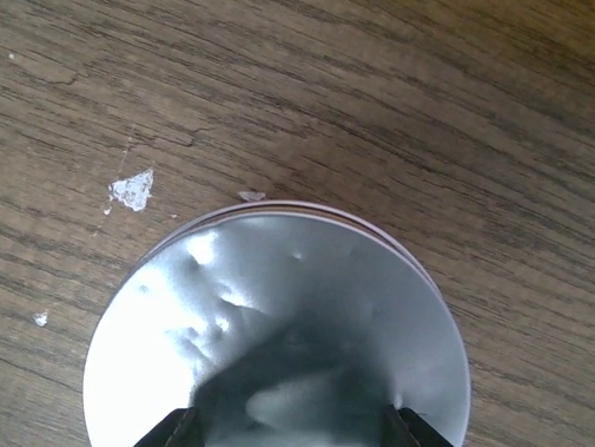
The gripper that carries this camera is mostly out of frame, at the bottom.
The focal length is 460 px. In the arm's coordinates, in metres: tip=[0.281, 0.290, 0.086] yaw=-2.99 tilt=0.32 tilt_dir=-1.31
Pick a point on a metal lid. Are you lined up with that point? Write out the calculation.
Metal lid: at (279, 316)
Where the gripper would land: (291, 431)
Offset right in the picture ≈ -0.002 m
Offset up in the picture ≈ 0.026 m
Picture right, in the arm's axes = (cos(yaw), sin(yaw)) = (cos(-2.99), sin(-2.99)) = (-0.989, -0.151)
Picture up, in the arm's axes = (-sin(yaw), cos(yaw)) = (0.151, -0.989)
Move = offset right * picture right + offset up * picture up = -0.002 * (-0.989, -0.151) + 0.026 * (0.151, -0.989) = (0.006, -0.025) m
Goal = tip + move = (0.281, 0.290) + (0.006, -0.025) = (0.287, 0.265) m
Distance to move = sqrt(0.006^2 + (-0.025)^2) = 0.026 m
Lined up (within 0.02 m)? 0.026 >= 0.02, so no
